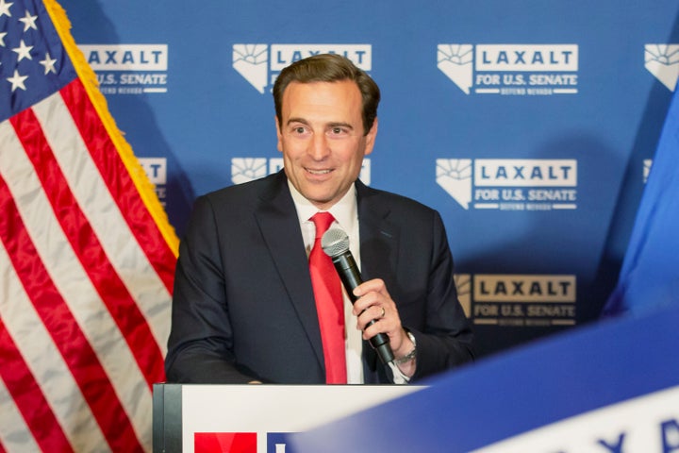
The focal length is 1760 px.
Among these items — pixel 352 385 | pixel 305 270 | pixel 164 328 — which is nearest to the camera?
pixel 352 385

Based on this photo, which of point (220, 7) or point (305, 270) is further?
point (220, 7)

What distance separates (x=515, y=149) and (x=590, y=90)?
1.11ft

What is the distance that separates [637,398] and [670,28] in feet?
18.3

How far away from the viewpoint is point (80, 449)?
216 inches

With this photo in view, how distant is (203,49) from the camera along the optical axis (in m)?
6.37

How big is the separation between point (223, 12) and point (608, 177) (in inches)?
59.4

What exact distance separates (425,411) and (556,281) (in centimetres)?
546

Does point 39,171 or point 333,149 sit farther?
point 39,171

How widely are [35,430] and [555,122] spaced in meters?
2.12

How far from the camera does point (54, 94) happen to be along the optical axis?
18.9 feet

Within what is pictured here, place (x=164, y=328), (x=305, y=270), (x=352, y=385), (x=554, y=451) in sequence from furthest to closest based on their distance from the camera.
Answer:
(x=164, y=328), (x=305, y=270), (x=352, y=385), (x=554, y=451)

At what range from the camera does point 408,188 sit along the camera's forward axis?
20.5ft

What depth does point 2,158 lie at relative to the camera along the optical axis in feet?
18.5

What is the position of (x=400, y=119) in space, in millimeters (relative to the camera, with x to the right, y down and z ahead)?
(216, -380, 6270)

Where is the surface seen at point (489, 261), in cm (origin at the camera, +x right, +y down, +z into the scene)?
(53, 12, 623)

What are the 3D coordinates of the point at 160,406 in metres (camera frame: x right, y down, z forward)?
(-0.22, 0.22, 2.20)

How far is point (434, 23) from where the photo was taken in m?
6.30

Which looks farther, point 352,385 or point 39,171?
point 39,171

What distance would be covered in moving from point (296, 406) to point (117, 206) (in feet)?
11.9

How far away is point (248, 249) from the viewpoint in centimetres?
400

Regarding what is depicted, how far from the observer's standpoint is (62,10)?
19.2ft

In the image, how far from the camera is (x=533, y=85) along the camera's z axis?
623 centimetres
